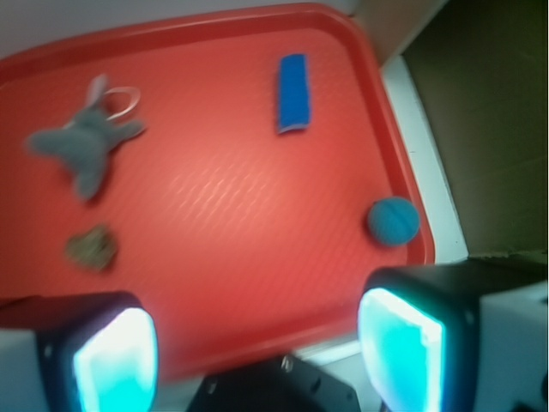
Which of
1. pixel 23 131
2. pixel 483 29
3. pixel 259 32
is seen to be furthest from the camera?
pixel 259 32

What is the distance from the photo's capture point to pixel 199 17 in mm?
254

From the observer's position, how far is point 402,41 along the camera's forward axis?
9.34 inches

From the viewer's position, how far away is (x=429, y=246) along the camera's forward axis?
24.4cm

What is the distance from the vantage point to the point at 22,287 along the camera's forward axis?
215 millimetres

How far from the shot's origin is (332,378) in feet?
0.721

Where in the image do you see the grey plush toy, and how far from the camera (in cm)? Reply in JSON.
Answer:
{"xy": [86, 146], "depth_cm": 20.2}

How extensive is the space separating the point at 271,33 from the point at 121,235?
0.239 meters

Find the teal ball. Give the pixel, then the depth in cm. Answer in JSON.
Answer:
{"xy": [395, 220], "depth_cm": 22.5}

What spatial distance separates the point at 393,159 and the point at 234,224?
157mm

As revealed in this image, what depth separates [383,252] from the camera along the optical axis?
0.830 ft

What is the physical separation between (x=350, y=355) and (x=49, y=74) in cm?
37.0

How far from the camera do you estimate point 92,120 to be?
0.714ft

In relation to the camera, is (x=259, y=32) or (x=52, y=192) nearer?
(x=52, y=192)

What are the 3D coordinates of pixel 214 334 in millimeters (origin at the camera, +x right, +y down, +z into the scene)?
(-38, 101, 227)

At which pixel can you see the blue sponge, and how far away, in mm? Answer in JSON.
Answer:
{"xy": [293, 93], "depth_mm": 245}

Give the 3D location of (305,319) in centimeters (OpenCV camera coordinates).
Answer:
(3.8, 9.2, 23.6)

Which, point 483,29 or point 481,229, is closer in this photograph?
point 483,29

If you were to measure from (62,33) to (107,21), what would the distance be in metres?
0.043

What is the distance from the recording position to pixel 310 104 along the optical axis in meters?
0.267
